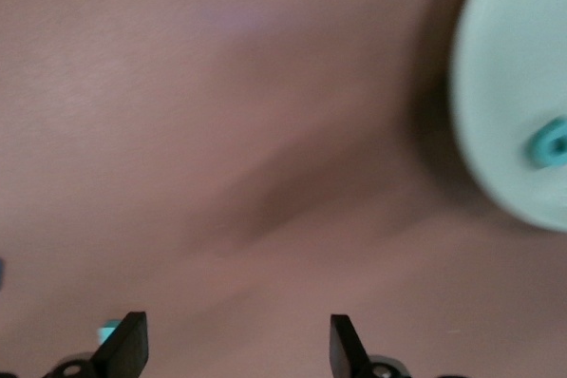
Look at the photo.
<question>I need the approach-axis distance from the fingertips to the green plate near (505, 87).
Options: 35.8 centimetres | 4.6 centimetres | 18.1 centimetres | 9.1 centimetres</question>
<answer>4.6 centimetres</answer>
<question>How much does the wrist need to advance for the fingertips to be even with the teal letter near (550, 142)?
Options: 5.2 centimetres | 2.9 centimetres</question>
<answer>5.2 centimetres</answer>
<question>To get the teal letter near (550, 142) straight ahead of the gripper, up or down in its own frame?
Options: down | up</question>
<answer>up</answer>
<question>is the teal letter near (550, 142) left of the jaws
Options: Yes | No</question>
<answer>No</answer>
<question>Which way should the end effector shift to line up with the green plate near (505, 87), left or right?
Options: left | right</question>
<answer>right</answer>
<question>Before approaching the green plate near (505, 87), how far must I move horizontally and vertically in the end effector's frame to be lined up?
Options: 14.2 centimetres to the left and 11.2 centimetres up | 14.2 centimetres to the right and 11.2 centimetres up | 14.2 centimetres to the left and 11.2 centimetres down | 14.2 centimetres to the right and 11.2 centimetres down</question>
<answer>14.2 centimetres to the right and 11.2 centimetres up</answer>
